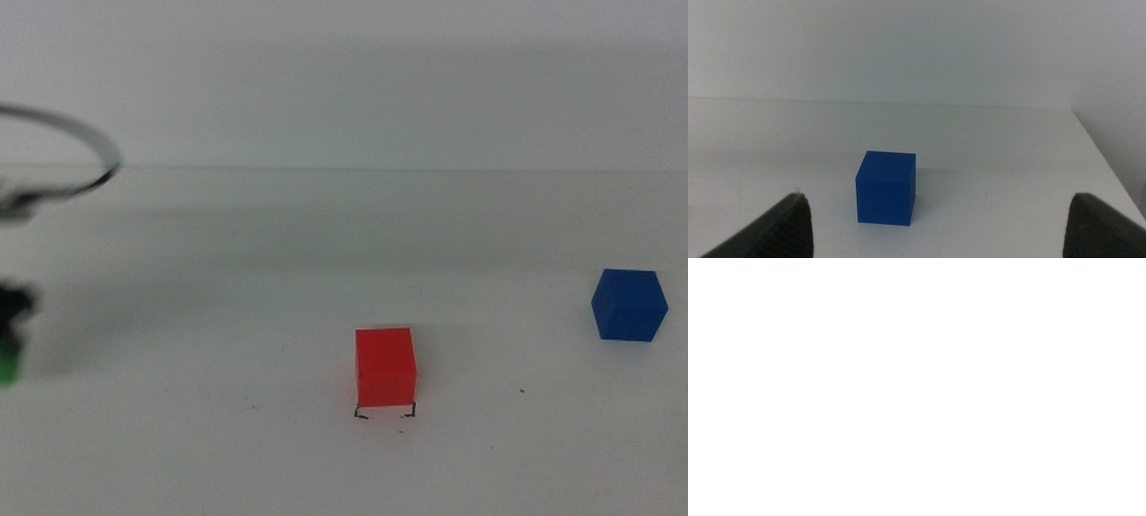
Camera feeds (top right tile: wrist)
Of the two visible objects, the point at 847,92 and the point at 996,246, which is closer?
the point at 996,246

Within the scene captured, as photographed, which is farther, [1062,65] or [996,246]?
[1062,65]

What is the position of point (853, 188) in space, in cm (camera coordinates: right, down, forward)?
(-6.9, 6.4, 45.3)

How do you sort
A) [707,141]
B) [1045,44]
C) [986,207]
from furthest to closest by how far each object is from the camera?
[1045,44]
[707,141]
[986,207]

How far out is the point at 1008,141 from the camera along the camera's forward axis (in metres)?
0.555

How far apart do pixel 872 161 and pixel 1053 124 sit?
1.044ft

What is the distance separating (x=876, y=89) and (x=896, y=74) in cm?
4.1

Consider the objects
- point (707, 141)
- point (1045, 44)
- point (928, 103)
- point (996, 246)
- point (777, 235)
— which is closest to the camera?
point (777, 235)

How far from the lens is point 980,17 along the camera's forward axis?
1.969ft

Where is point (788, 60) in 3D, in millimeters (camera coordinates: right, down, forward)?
(-197, -105, 634)

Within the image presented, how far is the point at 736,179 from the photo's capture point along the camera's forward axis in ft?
1.515

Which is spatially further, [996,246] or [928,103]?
[928,103]

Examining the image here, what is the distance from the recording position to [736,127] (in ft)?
1.896

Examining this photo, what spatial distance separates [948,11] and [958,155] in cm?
21.7

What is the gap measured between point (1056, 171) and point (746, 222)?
342 millimetres

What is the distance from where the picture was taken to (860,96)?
65.9cm

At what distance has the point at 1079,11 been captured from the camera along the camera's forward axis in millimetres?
594

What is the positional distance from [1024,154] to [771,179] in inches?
11.98

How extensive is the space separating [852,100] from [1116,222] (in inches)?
23.12

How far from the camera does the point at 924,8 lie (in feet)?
1.957

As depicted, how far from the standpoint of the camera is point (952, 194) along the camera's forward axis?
44.6 cm

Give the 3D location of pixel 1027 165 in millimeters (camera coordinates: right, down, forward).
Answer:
(133, 43, 505)

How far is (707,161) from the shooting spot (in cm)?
49.5
